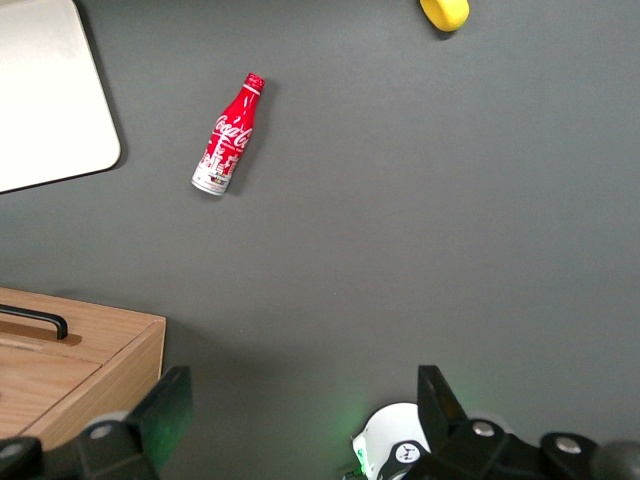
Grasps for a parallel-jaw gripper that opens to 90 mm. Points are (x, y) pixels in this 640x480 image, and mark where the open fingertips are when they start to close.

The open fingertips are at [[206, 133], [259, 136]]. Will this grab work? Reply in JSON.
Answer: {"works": true}

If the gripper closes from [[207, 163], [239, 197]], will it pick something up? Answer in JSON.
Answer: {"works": false, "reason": "finger_hits_object"}

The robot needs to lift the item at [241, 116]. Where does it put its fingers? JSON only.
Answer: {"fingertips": [[212, 124], [253, 145]]}

